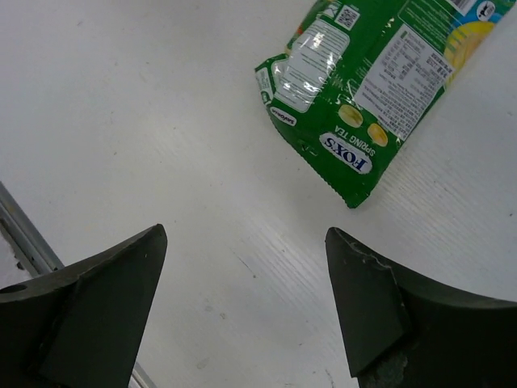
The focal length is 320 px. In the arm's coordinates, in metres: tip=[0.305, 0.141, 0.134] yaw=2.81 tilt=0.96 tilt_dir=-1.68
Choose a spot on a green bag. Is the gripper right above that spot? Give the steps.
Green bag: at (363, 90)
Spot straight below the gripper: (292, 224)
Offset right in the picture ≈ 0.055 m
Offset up in the picture ≈ 0.094 m
Picture right, in the arm's axes = (cos(yaw), sin(yaw)) = (cos(2.81), sin(2.81)) = (-0.946, 0.326)
Picture up, in the arm's axes = (-sin(yaw), cos(yaw)) = (-0.326, -0.946)
Move = offset right × picture right + offset up × picture up = 0.055 × (-0.946, 0.326) + 0.094 × (-0.326, -0.946) = (-0.083, -0.071) m
Goal = tip + move = (0.305, 0.141) + (-0.083, -0.071) = (0.222, 0.070) m
Distance to move = √((-0.083)² + (-0.071)²) = 0.109 m
Lined up (within 0.02 m)? 0.109 ≥ 0.02, so no
